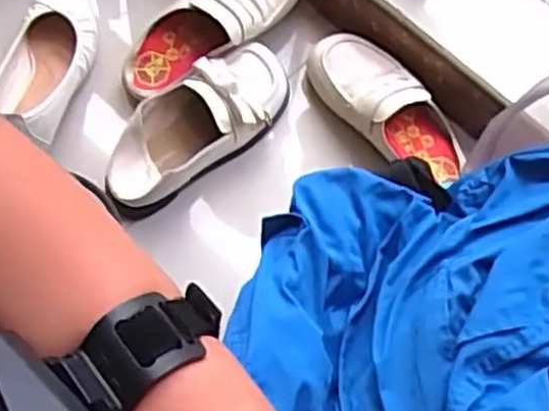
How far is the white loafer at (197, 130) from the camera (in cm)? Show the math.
Endpoints: (105, 191), (281, 64)
True size ≈ 23.8 cm
Apparent size = sqrt((281 - 105)^2 + (191 - 64)^2) = 217 px
Focal length ≈ 770 px
Distance = focal length * true size / apparent size = 770 * 23.8 / 217 = 84.5 cm
